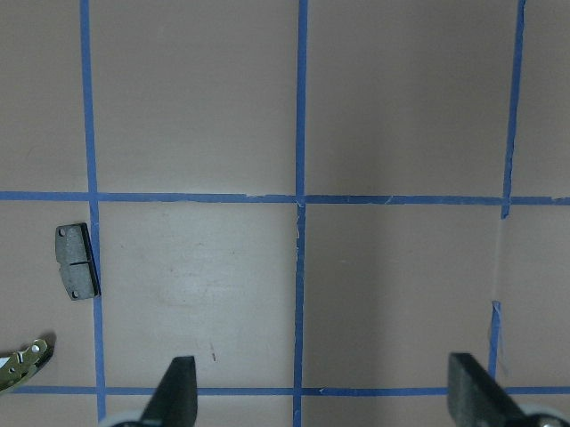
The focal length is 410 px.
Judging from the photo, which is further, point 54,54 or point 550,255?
point 550,255

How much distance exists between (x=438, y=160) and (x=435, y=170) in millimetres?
12

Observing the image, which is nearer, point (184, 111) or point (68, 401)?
point (184, 111)

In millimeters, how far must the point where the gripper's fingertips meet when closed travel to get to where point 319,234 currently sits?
330

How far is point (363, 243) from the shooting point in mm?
490

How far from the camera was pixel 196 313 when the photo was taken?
0.497 metres

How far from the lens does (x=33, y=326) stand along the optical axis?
49.5cm

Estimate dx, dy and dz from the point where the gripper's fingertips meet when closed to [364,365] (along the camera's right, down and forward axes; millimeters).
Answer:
(83, 127, 348)

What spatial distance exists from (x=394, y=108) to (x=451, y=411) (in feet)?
1.265

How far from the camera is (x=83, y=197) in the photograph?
47.7cm

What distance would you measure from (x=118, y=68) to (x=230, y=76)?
0.124 m

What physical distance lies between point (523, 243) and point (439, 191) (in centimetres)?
12.1

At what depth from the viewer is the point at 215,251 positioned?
0.488 m

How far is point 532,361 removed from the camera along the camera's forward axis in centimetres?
51.3

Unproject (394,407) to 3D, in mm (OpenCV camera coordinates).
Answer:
(133, 241, 516)

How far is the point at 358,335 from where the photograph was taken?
0.504 meters

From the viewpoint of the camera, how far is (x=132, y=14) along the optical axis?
17.85 inches

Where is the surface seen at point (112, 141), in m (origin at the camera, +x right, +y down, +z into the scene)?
(-0.199, -0.084, 0.471)

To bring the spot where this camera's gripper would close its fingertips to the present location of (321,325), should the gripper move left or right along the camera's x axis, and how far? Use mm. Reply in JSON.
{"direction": "right", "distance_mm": 30}

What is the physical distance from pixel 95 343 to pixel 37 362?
6.4 centimetres

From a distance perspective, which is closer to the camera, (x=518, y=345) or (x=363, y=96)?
(x=363, y=96)

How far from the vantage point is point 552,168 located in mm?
484

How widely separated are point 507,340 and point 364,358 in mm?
177

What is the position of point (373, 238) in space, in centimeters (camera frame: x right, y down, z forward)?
(10.2, 2.8, 49.0)

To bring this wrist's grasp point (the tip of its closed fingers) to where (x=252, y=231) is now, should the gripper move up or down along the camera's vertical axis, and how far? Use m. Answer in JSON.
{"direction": "up", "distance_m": 0.038}
